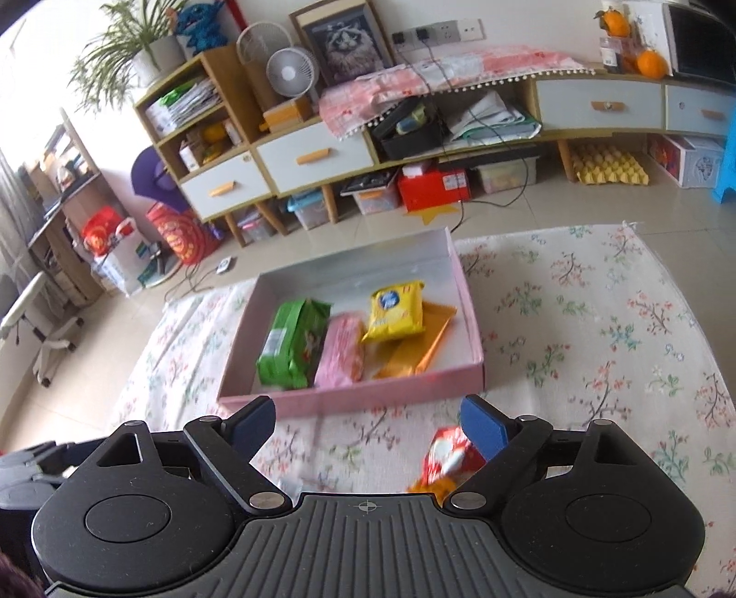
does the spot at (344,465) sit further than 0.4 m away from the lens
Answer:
no
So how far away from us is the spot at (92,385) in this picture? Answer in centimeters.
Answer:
Its depth is about 117.3 cm.
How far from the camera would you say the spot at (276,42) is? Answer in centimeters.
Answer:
About 88.9 cm from the camera.
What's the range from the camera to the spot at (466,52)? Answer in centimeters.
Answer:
Maybe 83.7 cm.
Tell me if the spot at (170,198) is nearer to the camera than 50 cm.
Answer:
no
